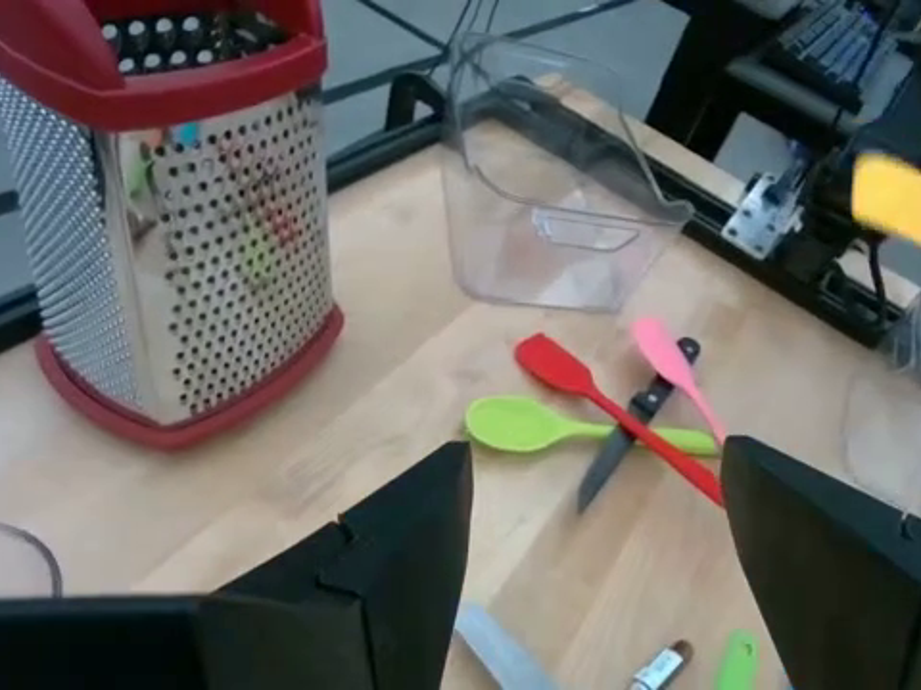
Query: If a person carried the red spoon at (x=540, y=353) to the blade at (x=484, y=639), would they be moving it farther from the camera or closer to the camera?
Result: Closer
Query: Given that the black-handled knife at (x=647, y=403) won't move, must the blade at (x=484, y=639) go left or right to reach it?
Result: Right
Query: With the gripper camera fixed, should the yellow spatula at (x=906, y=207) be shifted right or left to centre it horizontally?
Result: Left
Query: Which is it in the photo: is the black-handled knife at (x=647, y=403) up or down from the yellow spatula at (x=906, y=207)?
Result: Down
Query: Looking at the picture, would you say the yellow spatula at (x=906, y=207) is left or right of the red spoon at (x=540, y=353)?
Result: Right
